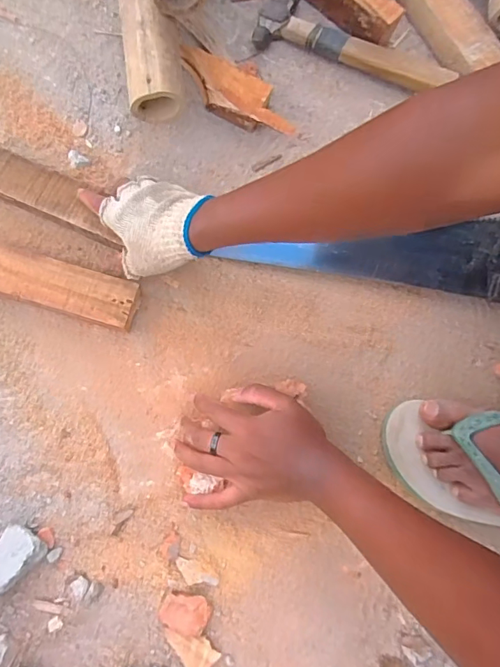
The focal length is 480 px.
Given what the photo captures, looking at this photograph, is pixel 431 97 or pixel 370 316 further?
pixel 370 316

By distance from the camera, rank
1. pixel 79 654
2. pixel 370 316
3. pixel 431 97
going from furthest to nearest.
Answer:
pixel 370 316 > pixel 79 654 > pixel 431 97

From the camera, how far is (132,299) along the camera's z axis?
1.774 feet

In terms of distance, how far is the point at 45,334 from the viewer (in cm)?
55.4

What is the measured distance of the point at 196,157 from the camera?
2.036 feet

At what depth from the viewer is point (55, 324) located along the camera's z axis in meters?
0.558

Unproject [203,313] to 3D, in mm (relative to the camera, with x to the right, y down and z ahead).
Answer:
(-59, -26, 581)

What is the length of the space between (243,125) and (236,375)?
33.5 cm

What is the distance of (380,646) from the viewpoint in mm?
529

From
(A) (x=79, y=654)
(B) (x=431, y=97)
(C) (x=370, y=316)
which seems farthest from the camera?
(C) (x=370, y=316)

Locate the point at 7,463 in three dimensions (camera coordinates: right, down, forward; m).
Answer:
(-0.276, 0.146, 0.521)

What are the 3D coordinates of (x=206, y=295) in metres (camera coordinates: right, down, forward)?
(-0.056, -0.048, 0.585)

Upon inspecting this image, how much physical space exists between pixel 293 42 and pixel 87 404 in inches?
22.13

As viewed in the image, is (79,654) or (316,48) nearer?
(79,654)

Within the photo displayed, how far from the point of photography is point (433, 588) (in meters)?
0.355

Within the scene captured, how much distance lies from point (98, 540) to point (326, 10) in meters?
0.755

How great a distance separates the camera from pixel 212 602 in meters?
0.511

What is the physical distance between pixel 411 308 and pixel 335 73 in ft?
1.129

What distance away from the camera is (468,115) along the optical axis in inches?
12.42

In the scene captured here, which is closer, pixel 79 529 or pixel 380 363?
pixel 79 529

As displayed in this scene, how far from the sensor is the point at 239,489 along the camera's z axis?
0.487 m

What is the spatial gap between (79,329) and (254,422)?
0.245m

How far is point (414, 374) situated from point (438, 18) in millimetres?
485
